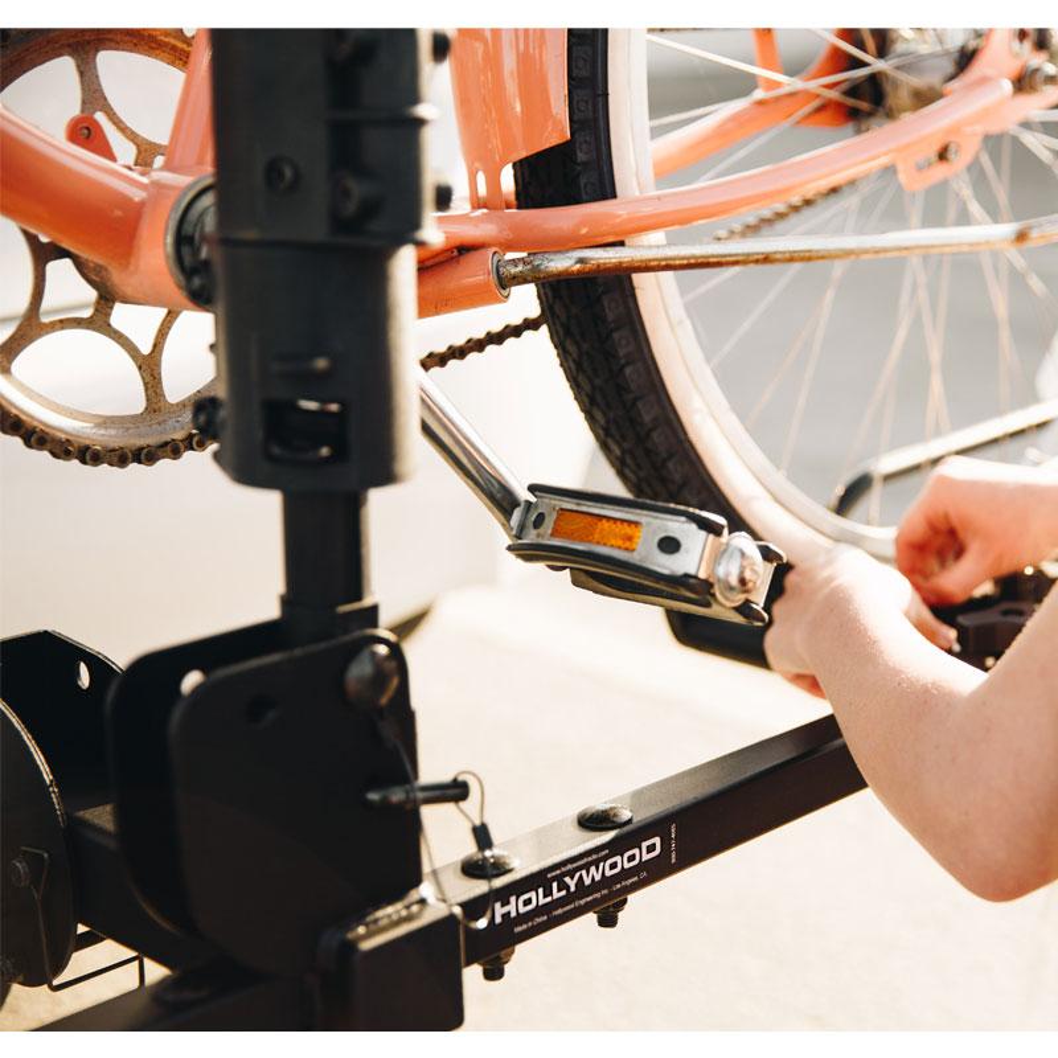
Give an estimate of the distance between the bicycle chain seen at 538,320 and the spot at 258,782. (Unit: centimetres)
approximately 42.4 cm

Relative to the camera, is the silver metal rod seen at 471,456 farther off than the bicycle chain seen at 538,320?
no

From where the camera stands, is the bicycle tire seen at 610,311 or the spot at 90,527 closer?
the bicycle tire seen at 610,311

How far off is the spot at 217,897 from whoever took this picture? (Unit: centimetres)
approximately 70.7 cm

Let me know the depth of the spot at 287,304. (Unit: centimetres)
approximately 68.6 cm

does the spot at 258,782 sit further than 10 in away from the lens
yes

